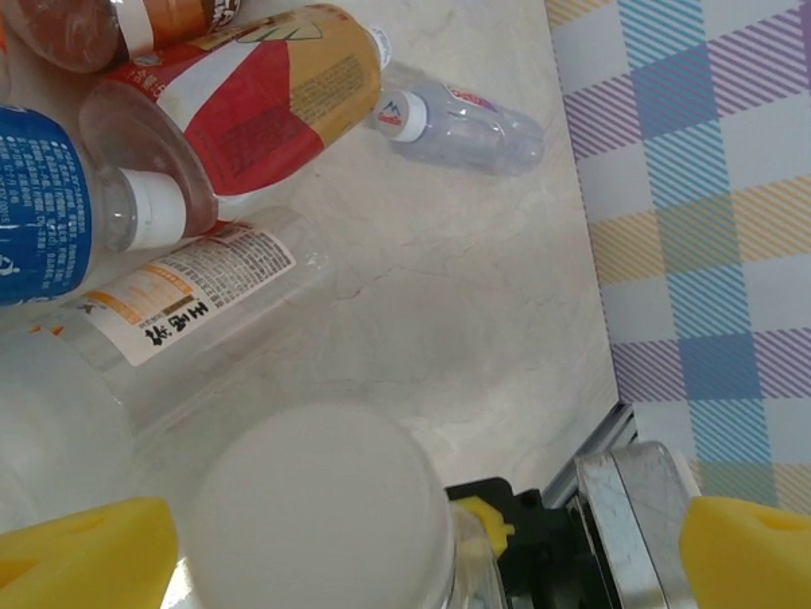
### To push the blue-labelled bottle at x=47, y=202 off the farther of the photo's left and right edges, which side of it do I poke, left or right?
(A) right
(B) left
B

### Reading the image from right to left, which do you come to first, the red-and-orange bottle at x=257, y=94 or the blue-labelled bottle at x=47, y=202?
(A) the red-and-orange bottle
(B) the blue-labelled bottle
A

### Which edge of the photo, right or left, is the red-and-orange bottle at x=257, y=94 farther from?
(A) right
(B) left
A

